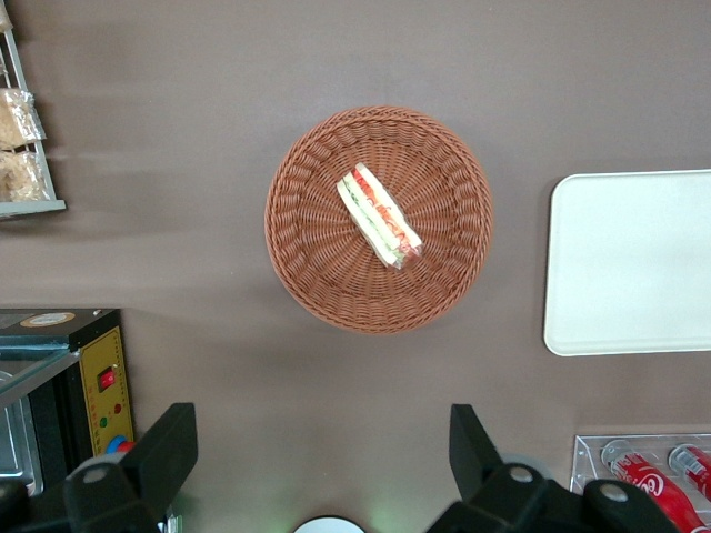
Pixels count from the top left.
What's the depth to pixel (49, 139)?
About 586 mm from the camera.
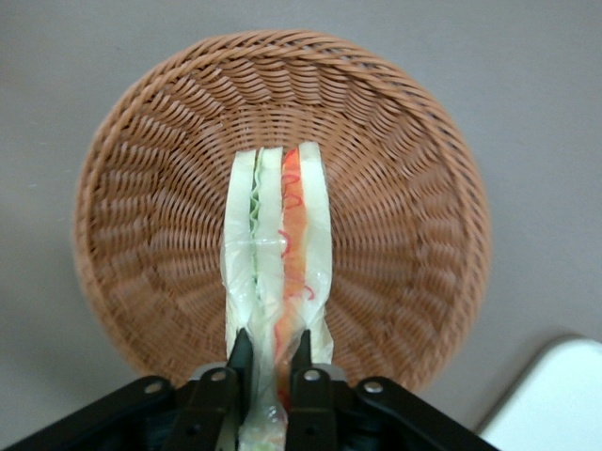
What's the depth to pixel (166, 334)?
About 303 mm from the camera.
